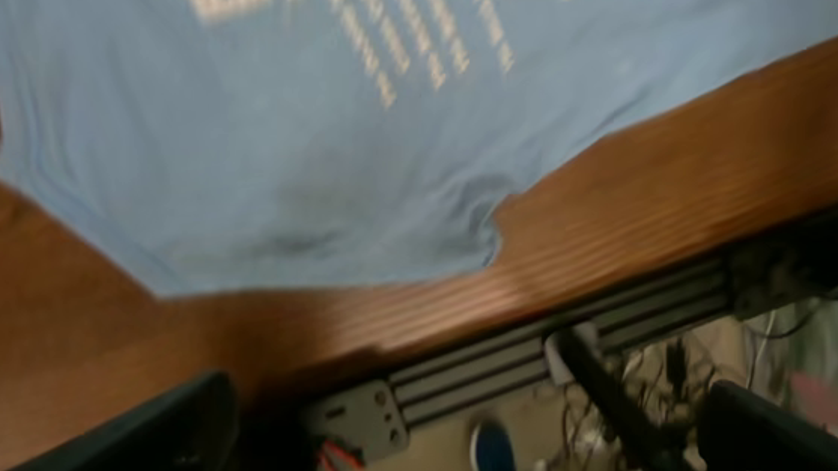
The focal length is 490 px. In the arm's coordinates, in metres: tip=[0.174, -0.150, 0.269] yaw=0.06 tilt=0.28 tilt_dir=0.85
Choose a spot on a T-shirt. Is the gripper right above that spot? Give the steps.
T-shirt: pixel (283, 112)
Where the gripper would land: (393, 175)
Offset right in the picture: about -0.075 m
Offset up in the picture: about 0.047 m
Picture right, in the arm's axes = (cos(yaw), sin(yaw)) = (cos(0.06), sin(0.06)) = (0.998, 0.060)
Picture up, in the arm's axes = (-sin(yaw), cos(yaw)) = (-0.060, 0.998)
Move = offset right * picture right + offset up * picture up = -0.075 * (0.998, 0.060) + 0.047 * (-0.060, 0.998) = (-0.078, 0.042) m
Target = tip + move = (0.174, -0.150) + (-0.078, 0.042) = (0.096, -0.108) m
Length of the move = sqrt((-0.078)^2 + 0.042^2) = 0.089 m
Lined up (within 0.02 m)? 0.089 >= 0.02, so no
